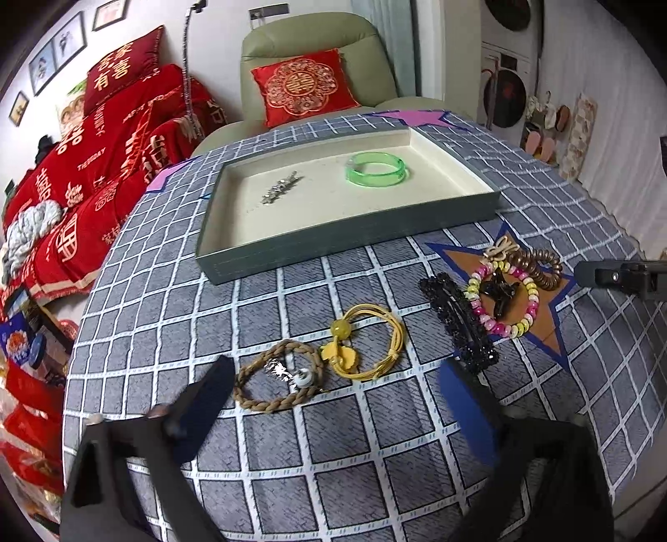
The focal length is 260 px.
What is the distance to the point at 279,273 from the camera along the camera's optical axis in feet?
0.70

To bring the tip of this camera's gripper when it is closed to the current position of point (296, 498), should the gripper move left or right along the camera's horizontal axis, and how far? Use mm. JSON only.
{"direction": "left", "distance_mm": 22}

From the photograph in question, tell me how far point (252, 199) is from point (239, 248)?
13.2 cm

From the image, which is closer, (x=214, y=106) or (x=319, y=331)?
(x=319, y=331)

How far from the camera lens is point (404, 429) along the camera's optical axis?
127 millimetres

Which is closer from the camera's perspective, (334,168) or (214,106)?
(334,168)

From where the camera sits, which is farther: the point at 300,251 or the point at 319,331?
the point at 300,251

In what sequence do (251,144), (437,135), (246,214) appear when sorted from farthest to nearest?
(251,144) → (437,135) → (246,214)

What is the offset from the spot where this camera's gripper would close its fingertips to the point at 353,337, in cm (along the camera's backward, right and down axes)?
(-4.0, 1.2, 0.0)

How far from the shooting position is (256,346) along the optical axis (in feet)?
0.56

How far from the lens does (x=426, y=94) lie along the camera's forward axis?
3.456 ft

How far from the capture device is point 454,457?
0.11 meters

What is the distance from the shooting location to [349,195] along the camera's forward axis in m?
0.27

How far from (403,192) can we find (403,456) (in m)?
0.25

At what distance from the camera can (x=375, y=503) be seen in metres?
0.10

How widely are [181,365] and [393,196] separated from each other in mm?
259

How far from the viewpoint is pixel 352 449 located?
0.407 ft

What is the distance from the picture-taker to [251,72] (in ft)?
2.86

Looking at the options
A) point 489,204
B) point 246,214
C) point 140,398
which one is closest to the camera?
point 140,398

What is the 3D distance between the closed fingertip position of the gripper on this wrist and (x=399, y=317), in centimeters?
6.2

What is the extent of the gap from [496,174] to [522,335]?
25.6cm

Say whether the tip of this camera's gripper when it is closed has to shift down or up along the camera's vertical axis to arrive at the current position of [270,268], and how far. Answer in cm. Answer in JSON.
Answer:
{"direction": "up", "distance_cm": 4.9}

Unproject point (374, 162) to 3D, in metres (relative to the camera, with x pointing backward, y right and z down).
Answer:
(-0.315, 0.051, -0.164)

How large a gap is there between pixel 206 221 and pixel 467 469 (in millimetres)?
290

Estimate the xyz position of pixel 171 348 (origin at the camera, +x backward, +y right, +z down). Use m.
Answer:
(-0.176, -0.135, 0.052)

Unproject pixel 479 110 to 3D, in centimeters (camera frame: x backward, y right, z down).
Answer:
(-113.1, 87.8, -107.5)

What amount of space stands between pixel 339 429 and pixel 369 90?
4.332 feet
